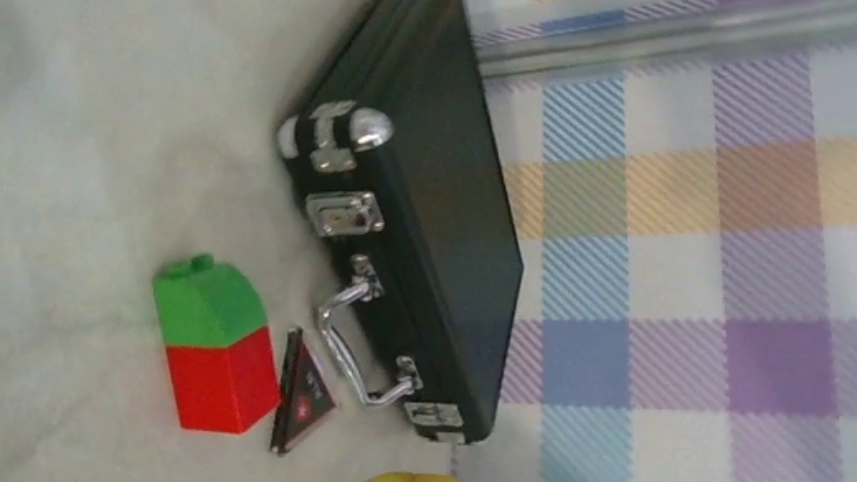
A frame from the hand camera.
| the small red-and-green block width across | 4.2cm |
| the small red-and-green block size along longest axis | 7.7cm |
| closer to camera (the small red-and-green block vs the black case at (387, 147)) | the small red-and-green block |
| the black case at (387, 147) → the small red-and-green block at (210, 309) length | 12.7cm |
